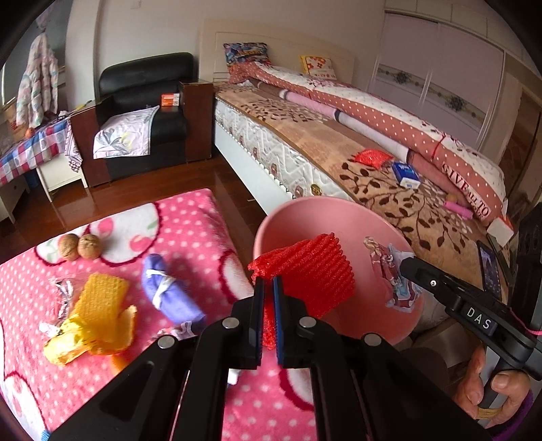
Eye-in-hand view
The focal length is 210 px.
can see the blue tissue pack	yes
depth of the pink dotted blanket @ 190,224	26.3 cm
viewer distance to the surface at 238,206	106.3 cm
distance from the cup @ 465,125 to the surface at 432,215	no cup in view
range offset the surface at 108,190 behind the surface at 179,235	77.6 cm
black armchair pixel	169,125
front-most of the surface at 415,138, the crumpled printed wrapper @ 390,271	the crumpled printed wrapper @ 390,271
